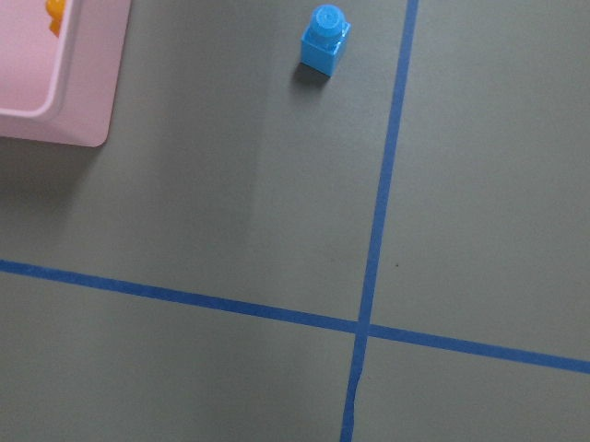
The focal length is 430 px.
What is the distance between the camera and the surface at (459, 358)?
352 millimeters
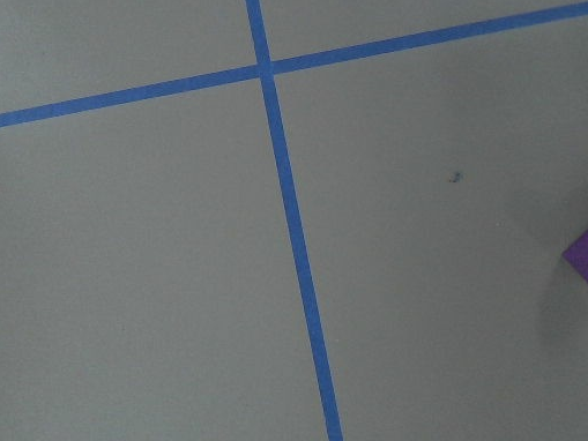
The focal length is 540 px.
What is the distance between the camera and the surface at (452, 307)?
386 millimeters
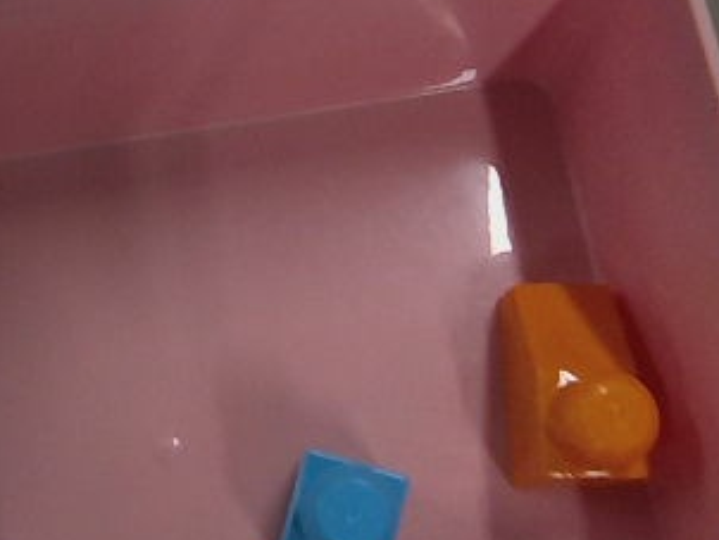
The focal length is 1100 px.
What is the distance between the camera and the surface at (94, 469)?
331 millimeters
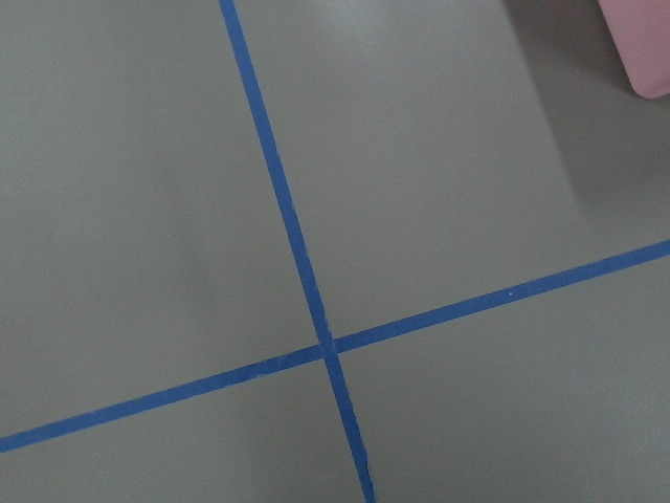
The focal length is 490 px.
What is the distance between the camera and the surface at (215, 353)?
335 millimeters
